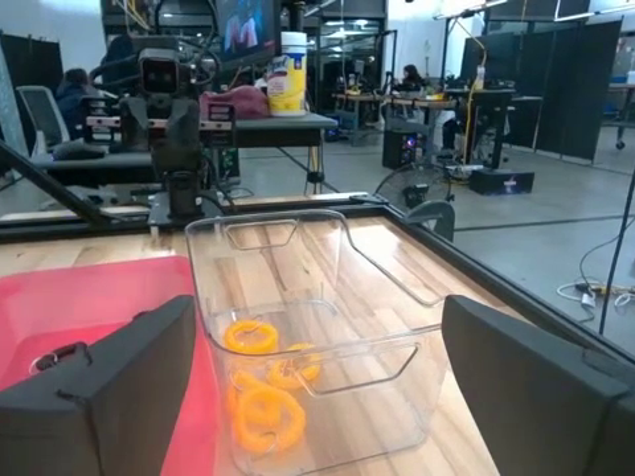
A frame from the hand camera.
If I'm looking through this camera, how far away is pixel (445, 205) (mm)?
744 millimetres
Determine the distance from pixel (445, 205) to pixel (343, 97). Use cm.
485 centimetres
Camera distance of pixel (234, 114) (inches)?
22 inches
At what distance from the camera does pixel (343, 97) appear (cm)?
529 centimetres
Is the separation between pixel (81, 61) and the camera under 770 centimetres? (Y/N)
Y
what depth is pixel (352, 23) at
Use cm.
521 centimetres
